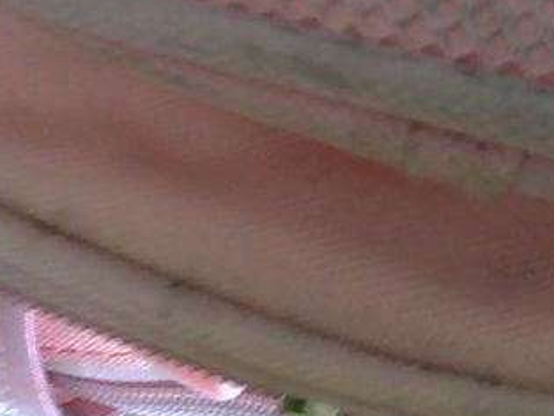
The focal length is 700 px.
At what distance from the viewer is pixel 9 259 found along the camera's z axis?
7.7 centimetres

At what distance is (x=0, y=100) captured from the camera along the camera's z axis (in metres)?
0.079

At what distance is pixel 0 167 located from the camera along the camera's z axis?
76 mm

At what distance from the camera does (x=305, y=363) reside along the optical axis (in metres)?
0.072

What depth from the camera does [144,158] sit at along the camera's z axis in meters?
0.079

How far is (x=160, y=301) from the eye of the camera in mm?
74

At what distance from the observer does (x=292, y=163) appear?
0.254ft

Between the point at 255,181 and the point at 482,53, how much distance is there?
0.089ft

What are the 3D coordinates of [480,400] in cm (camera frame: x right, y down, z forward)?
(2.1, 2.0, 6.9)

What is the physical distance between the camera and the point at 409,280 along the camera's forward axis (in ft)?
0.240

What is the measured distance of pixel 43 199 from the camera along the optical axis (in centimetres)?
7.6

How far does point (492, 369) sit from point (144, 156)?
0.145ft

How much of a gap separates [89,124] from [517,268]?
0.049 m

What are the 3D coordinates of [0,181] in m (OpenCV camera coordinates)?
(-0.029, -0.003, 0.076)

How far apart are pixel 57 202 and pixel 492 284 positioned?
0.047 m

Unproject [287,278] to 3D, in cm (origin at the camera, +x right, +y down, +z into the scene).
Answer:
(0.1, 0.8, 7.4)
